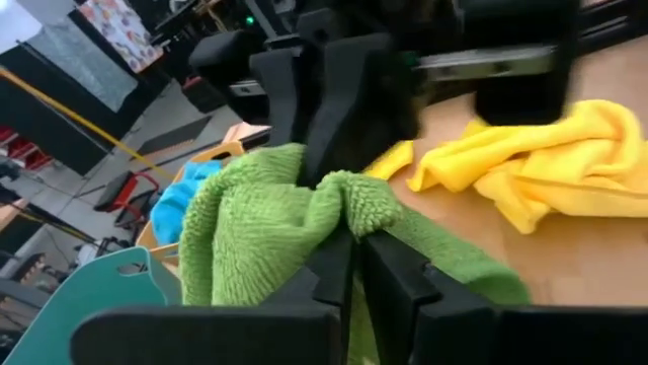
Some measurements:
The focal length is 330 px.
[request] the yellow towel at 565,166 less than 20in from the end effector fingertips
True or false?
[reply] true
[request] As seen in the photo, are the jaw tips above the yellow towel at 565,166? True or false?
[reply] false
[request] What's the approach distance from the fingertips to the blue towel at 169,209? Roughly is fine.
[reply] 34cm
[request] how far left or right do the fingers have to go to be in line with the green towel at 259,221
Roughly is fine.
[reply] left 3cm
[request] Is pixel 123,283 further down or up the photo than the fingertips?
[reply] down
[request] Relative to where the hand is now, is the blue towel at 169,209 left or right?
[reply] left
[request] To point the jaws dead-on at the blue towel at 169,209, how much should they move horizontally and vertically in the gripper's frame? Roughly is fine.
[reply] left 24cm, down 14cm
